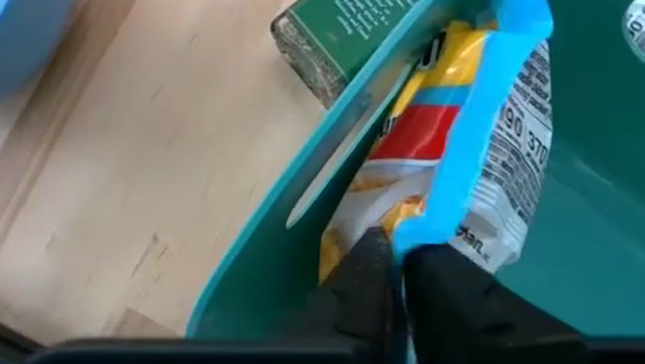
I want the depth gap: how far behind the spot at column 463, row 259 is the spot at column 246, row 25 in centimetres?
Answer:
Roughly 14.5 cm
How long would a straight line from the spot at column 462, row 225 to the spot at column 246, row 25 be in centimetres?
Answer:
Roughly 17.1 cm
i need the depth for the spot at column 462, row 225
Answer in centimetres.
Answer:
Roughly 10.3 cm
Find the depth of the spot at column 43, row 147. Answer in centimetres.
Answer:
Roughly 23.1 cm
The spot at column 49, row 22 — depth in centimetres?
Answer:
Roughly 19.4 cm
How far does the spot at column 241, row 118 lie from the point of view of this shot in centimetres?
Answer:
Roughly 22.7 cm
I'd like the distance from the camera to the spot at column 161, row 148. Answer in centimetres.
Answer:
Roughly 22.9 cm
